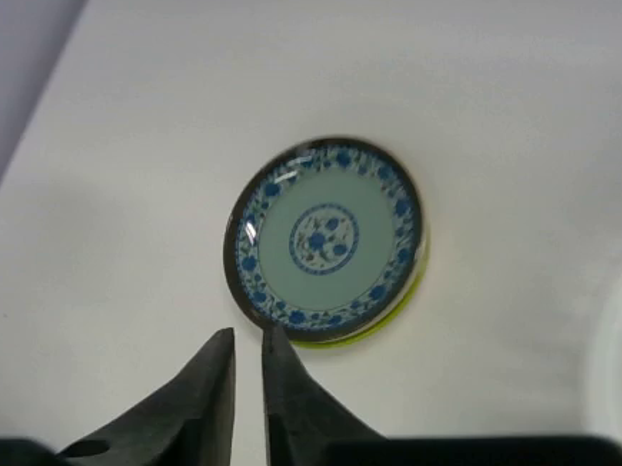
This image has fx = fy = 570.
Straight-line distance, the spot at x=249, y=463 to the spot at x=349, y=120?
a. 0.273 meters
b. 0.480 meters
a
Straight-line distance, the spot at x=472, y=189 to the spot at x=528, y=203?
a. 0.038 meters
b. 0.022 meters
a
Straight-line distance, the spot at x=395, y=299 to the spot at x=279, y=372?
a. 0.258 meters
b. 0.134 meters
a
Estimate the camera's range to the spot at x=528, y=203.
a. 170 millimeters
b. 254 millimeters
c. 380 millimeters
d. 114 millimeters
c
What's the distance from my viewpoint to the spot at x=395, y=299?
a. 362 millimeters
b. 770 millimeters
a
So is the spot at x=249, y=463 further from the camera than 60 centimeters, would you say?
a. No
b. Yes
a
